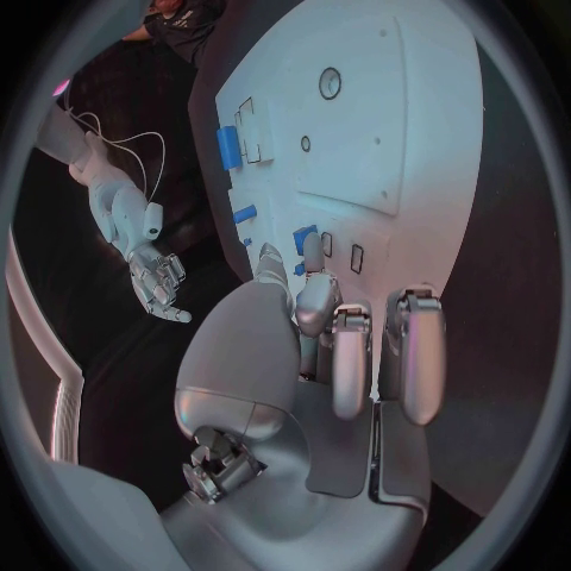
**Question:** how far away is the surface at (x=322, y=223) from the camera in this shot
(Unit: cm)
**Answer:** approx. 16.1 cm

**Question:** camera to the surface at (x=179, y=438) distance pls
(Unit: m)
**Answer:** approx. 0.380 m

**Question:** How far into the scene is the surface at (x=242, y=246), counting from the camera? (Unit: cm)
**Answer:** approx. 43.5 cm

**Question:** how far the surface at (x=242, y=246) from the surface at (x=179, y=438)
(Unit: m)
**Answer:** approx. 0.559 m

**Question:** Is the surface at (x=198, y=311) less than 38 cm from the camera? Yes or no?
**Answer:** no

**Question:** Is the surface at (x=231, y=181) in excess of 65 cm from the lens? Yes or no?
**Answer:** no

